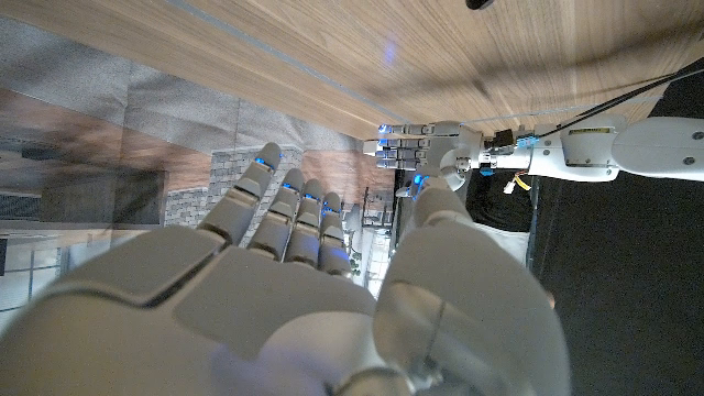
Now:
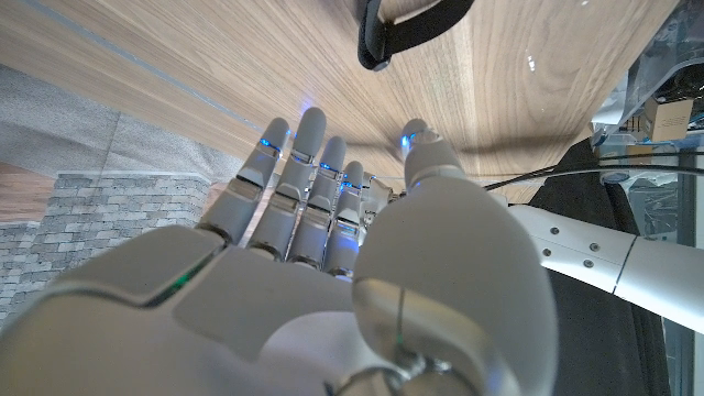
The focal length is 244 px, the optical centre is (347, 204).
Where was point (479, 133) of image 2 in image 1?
[577, 49]
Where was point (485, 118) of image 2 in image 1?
[586, 31]
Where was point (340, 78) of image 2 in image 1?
[437, 25]
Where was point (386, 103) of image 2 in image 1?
[478, 40]
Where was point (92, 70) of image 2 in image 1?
[235, 67]
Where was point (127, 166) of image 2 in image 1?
[248, 143]
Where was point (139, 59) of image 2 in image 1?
[273, 49]
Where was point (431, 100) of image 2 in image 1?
[526, 26]
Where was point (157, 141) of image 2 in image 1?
[264, 120]
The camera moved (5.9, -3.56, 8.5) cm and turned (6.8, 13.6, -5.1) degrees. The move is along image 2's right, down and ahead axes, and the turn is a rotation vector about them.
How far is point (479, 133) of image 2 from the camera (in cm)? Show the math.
In image 1: (577, 49)
Lens distortion: small, but non-square pixels can throw off triangulation
Depth by eye ≈ 32.8 cm
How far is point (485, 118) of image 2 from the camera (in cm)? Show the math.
In image 1: (586, 31)
Lens distortion: small, but non-square pixels can throw off triangulation
Depth by eye ≈ 28.9 cm
